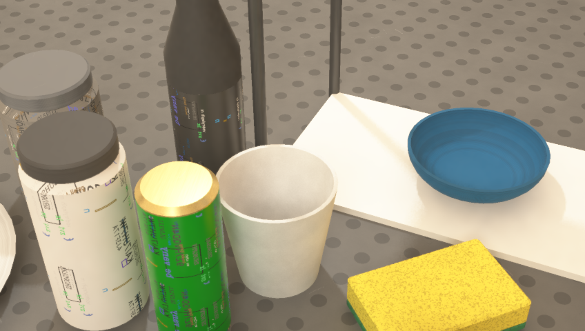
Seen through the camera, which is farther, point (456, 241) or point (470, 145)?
point (470, 145)

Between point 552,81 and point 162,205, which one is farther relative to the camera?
point 552,81

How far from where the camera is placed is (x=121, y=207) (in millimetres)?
521

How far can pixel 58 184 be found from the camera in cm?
49.1

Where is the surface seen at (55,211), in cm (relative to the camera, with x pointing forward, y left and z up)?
(49.9, 14.9, -2.9)

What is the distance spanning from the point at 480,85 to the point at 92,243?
0.469m

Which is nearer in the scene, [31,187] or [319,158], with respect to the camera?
[31,187]

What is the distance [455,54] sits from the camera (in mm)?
879

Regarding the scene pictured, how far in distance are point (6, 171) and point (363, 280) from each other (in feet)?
1.167

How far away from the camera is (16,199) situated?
69.3 cm

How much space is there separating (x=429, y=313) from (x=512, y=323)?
0.206 ft

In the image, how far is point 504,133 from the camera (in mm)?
718

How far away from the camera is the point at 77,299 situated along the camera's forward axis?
1.803ft

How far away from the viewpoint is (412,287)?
56.8 centimetres

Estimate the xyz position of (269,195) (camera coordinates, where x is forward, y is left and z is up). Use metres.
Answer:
(0.621, 0.018, -0.023)

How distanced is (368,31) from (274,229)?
444 mm

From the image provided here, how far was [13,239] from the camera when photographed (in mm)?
627
